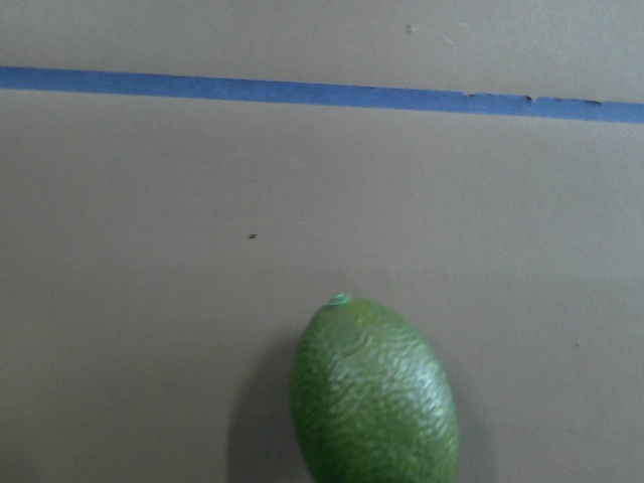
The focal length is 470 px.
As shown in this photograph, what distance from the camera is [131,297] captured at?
0.21 m

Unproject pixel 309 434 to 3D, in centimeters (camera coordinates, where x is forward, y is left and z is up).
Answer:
(17.2, 0.5, -7.0)

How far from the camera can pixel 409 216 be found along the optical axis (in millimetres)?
221

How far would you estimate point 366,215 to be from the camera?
0.22 meters

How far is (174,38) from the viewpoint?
0.21 meters

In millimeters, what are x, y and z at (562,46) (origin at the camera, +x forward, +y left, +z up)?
(223, -115, 94)

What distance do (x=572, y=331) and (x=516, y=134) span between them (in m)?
0.10

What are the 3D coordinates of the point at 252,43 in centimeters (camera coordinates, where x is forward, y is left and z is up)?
(21.4, 3.2, 9.2)

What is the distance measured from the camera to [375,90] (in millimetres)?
218

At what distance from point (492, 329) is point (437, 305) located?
1.17 inches

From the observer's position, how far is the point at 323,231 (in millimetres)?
219

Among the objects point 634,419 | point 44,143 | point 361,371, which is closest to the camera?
point 361,371

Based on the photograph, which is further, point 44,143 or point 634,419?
point 634,419

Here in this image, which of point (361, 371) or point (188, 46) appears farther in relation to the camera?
point (188, 46)

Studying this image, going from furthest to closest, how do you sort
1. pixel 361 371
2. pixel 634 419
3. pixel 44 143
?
pixel 634 419
pixel 44 143
pixel 361 371

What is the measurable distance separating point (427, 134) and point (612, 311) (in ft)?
0.41

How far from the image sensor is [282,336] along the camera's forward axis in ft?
0.72

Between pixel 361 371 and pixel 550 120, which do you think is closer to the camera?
pixel 361 371

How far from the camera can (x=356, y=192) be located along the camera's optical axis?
219mm

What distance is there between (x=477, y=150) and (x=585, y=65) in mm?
67

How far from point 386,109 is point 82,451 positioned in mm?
211

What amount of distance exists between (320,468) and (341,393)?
2.9 centimetres

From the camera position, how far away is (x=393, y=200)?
220 mm
